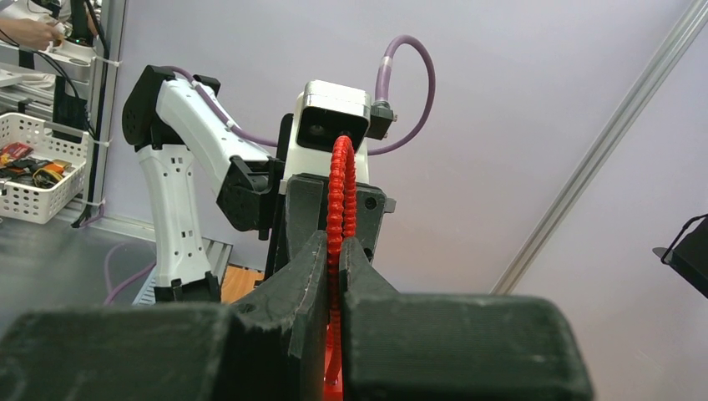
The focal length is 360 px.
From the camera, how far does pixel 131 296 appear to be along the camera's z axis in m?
0.616

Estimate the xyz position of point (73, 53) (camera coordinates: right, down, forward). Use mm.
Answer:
(-496, -258, 634)

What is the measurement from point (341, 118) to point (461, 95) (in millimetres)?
609

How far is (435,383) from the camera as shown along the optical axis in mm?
30

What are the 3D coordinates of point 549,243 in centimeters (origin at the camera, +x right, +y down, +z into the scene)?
(50.5, 11.4, 90.1)

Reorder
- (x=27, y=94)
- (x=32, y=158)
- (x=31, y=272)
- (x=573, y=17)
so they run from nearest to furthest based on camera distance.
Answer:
(x=31, y=272)
(x=573, y=17)
(x=32, y=158)
(x=27, y=94)

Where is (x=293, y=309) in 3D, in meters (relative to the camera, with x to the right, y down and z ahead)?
(-0.012, 0.023, 0.073)

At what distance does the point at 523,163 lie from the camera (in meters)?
0.832

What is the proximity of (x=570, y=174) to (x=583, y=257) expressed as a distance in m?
0.201

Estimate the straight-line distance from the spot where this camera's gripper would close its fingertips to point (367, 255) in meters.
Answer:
0.075

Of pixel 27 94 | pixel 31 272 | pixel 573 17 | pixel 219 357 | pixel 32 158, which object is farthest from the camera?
pixel 27 94

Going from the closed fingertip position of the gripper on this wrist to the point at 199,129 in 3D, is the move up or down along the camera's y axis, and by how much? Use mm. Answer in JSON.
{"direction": "up", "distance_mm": 97}

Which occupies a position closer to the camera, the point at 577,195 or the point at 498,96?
the point at 498,96

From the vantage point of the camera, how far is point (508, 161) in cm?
82.6

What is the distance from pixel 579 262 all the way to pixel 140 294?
910mm

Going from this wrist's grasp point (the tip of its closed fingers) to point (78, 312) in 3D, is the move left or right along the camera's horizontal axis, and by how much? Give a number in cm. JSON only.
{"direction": "left", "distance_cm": 2.0}

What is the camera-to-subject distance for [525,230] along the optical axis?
36.17 inches

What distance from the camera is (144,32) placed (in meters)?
0.630

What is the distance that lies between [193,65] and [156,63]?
0.213 ft

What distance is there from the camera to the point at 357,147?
9.10 inches

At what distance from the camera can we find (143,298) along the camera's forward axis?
62.1cm

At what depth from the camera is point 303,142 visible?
0.751 ft

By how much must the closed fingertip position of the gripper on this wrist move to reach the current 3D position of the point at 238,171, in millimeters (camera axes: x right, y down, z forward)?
(-104, -44, 202)

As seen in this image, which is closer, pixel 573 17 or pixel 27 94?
pixel 573 17

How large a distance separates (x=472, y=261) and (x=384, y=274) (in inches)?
9.24

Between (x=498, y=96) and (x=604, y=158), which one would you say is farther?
(x=604, y=158)

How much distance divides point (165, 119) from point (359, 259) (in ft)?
1.417
